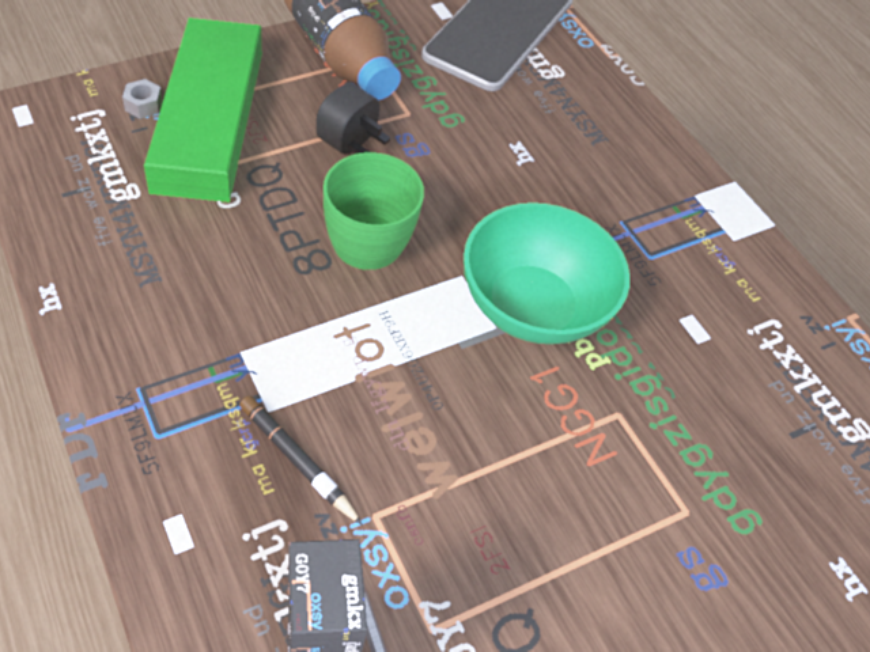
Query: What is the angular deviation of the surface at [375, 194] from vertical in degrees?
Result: 11
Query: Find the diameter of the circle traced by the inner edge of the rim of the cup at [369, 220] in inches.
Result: 2.4
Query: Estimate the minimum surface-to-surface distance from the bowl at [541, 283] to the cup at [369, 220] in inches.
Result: 1.4
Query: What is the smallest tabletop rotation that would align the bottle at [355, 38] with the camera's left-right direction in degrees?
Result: 60
